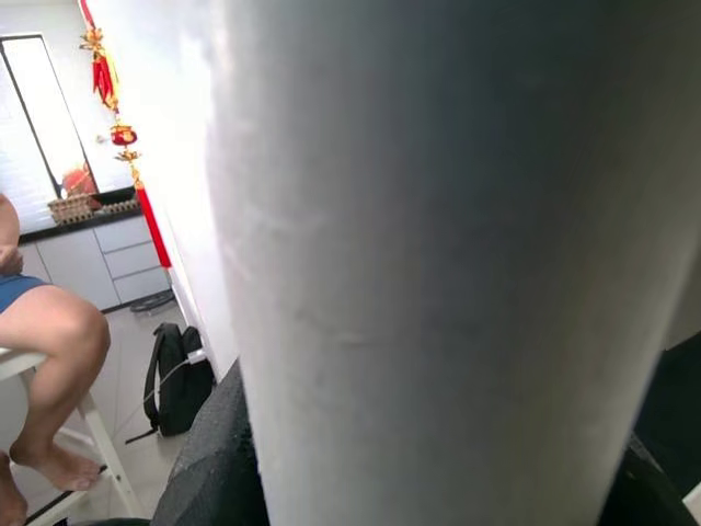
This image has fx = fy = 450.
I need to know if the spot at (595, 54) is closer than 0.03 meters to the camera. no
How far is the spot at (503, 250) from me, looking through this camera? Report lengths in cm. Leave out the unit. 5.1
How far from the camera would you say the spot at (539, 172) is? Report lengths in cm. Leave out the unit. 4.8
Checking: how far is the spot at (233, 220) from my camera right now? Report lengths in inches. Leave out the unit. 2.4
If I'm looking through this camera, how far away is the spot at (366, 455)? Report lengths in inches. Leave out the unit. 2.4
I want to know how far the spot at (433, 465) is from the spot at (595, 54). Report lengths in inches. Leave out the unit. 2.1
